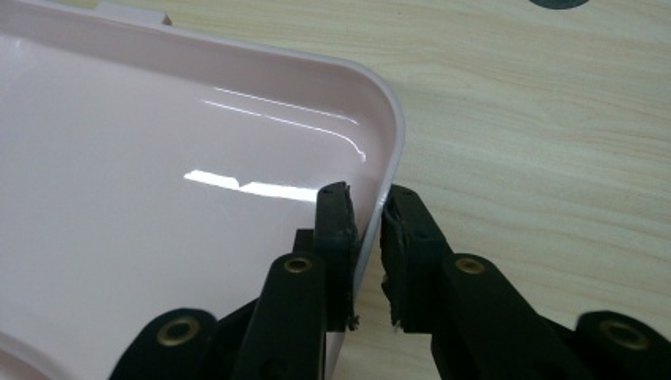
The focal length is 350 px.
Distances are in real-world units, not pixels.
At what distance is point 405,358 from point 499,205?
0.322 feet

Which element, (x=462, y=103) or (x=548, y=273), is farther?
(x=462, y=103)

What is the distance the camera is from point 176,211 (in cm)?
17.5

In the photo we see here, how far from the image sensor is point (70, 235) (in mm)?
179

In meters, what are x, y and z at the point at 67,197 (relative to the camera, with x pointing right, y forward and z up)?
(-0.144, 0.184, -0.004)

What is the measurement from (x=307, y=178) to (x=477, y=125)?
107 mm

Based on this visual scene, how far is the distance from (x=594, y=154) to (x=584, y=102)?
1.22 inches

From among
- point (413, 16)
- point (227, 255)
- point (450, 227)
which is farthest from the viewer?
point (413, 16)

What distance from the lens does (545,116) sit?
196 millimetres

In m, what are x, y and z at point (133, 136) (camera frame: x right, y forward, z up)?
(-0.108, 0.184, 0.028)

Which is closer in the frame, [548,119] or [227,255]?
[227,255]

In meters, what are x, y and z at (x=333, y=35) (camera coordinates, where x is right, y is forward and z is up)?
(-0.001, 0.227, 0.102)

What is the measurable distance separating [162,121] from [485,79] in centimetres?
18.6

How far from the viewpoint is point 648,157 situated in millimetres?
183

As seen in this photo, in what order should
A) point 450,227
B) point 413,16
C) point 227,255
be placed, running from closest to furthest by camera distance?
1. point 227,255
2. point 450,227
3. point 413,16

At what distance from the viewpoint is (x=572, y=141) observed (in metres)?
0.191

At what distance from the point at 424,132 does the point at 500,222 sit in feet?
0.218

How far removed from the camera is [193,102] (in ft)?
0.596

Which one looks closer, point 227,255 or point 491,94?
point 227,255

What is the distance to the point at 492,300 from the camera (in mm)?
61

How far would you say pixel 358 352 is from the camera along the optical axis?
188 millimetres

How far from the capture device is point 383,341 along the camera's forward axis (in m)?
0.187

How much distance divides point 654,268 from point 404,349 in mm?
133
